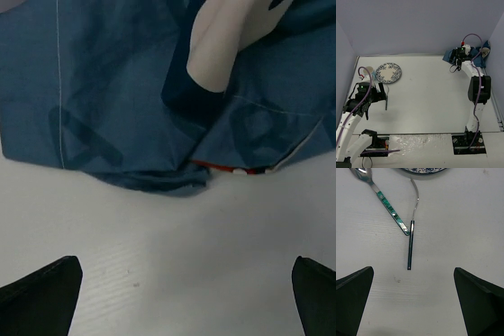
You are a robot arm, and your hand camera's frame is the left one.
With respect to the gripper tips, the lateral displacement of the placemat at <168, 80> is 0.010 m left.
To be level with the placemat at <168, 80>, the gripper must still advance 0.116 m.
